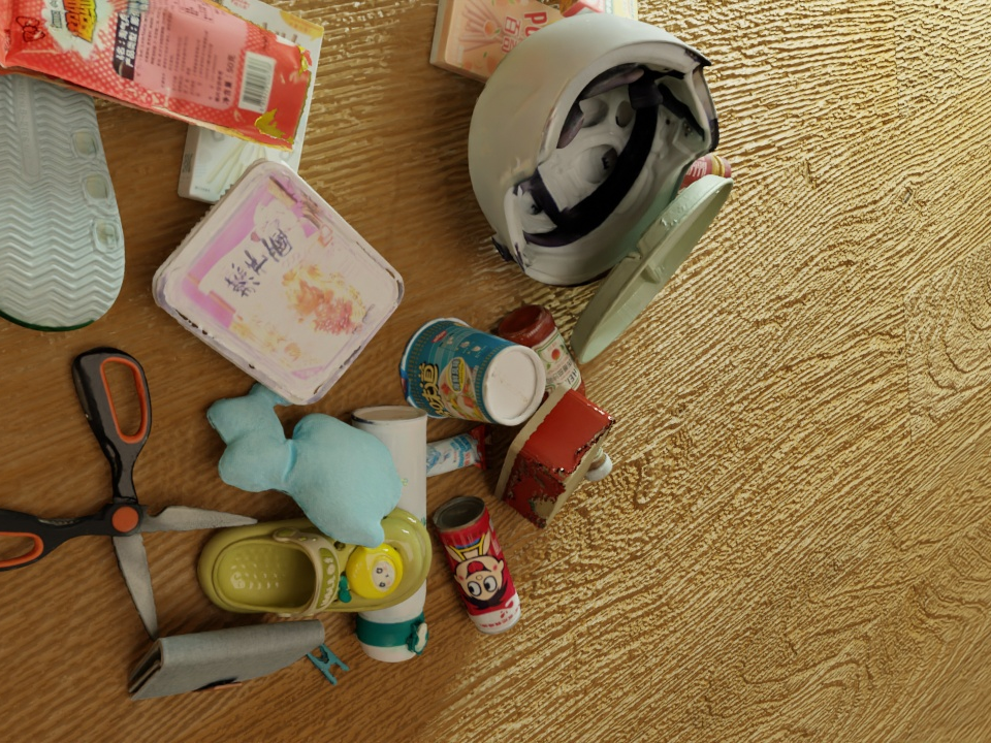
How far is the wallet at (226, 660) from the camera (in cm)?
75.3
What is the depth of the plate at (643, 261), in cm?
92.9
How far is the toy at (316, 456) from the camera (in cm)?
75.7
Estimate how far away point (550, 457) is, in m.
0.854
